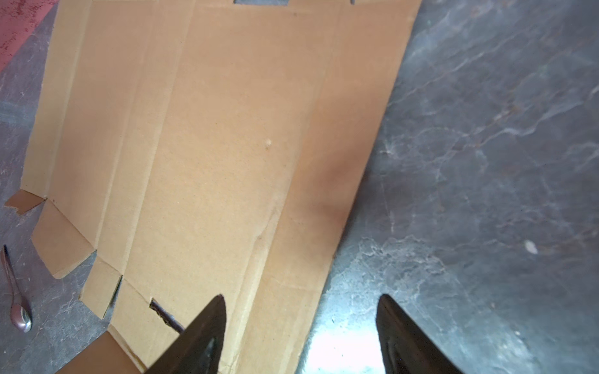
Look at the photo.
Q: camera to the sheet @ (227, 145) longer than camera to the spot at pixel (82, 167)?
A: No
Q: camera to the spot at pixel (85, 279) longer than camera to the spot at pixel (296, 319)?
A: Yes
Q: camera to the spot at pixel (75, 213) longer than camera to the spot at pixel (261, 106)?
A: Yes
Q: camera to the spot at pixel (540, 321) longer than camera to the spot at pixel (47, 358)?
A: No
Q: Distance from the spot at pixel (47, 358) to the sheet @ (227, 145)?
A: 0.394 m
